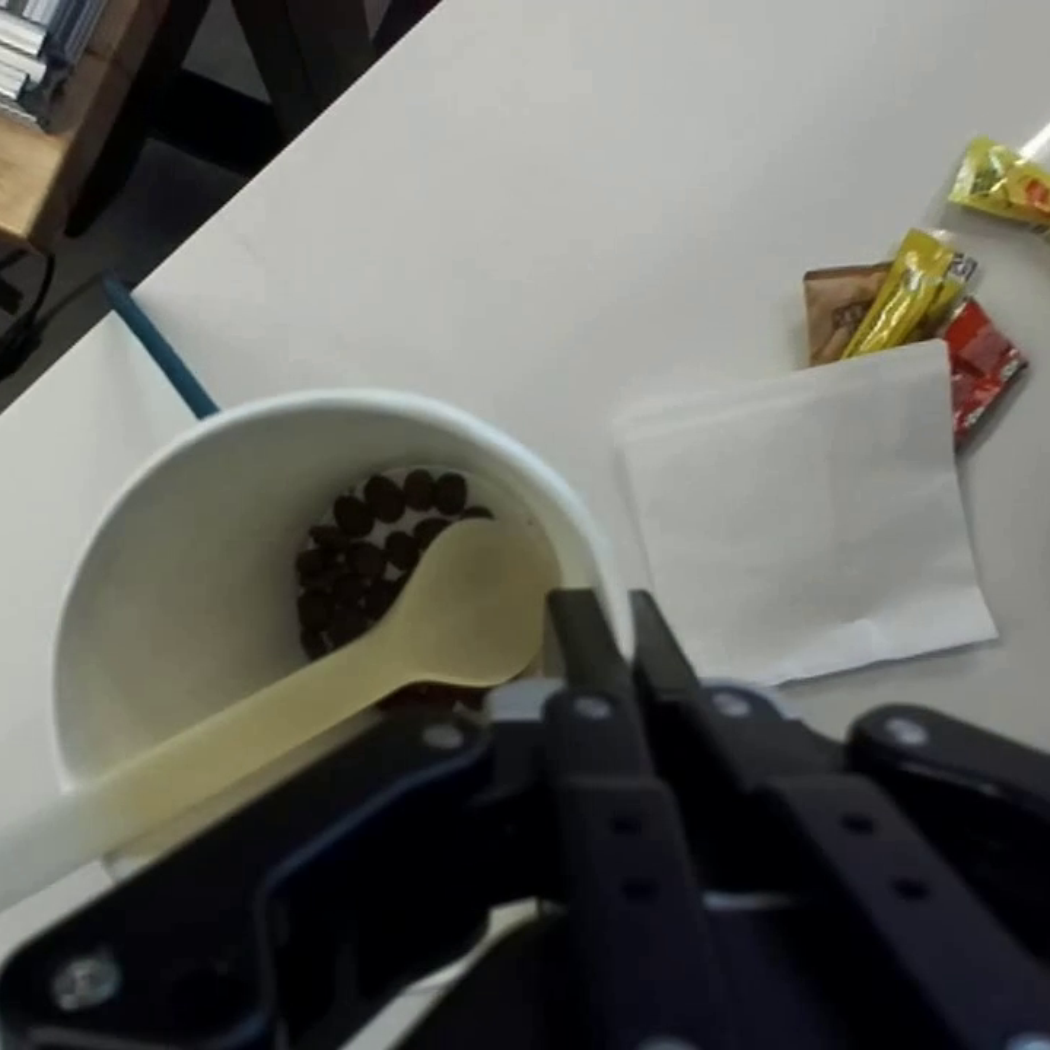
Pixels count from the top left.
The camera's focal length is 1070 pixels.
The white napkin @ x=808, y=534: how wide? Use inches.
That'd be about 4.8 in.
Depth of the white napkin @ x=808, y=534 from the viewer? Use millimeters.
It's about 418 mm away.
